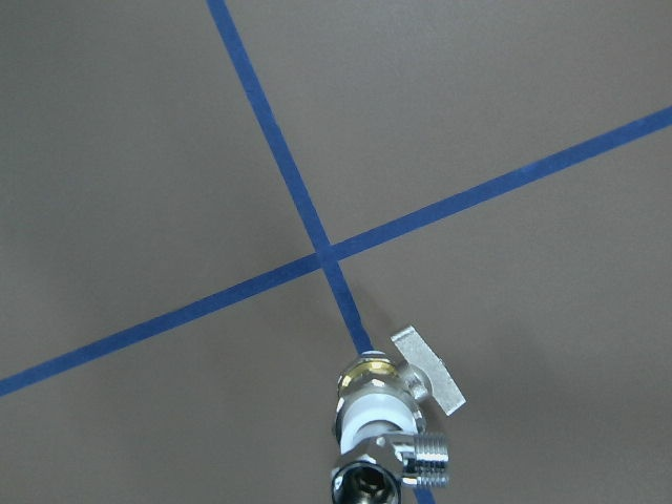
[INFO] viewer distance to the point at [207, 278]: 29.5 cm
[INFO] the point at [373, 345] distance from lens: 29.1 cm
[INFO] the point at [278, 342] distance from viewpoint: 29.5 cm
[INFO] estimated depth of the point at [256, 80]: 28.7 cm
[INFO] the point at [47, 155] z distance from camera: 29.7 cm
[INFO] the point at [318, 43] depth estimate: 28.3 cm
